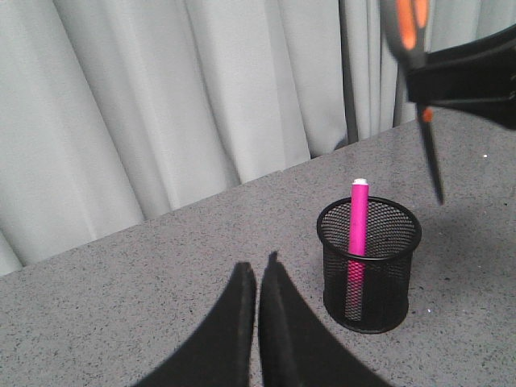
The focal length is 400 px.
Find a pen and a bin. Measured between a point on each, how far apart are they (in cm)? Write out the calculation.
Pen: at (356, 242), depth: about 34.6 cm
Bin: at (369, 263), depth: about 31.7 cm
Difference in the image plane: about 1.2 cm
Depth difference = 34.6 - 31.7 = 2.9 cm
Distance = sqrt(difference in the image plane^2 + depth difference^2) = sqrt(1.2^2 + 2.9^2) = 3.1 cm
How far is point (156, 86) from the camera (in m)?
0.48
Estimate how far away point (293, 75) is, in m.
0.58
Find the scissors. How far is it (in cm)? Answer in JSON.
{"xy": [419, 89], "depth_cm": 25.9}
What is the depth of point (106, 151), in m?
0.49
